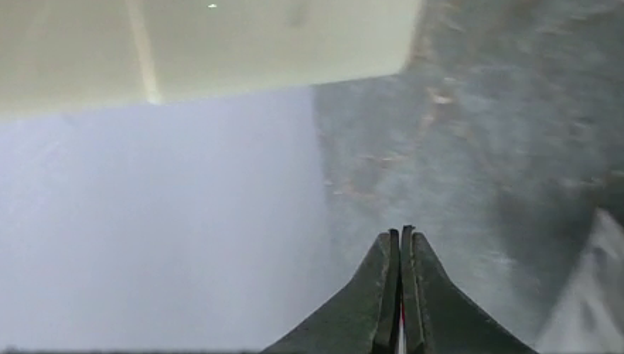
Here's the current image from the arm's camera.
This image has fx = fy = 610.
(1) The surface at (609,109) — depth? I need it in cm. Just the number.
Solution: 10.0
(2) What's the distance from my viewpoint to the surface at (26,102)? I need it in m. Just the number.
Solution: 0.162
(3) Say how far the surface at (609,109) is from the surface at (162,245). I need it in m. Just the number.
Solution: 0.359
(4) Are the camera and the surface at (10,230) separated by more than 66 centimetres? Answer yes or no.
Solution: no
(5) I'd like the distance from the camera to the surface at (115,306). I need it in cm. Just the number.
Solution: 42.4
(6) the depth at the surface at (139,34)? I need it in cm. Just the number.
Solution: 15.5
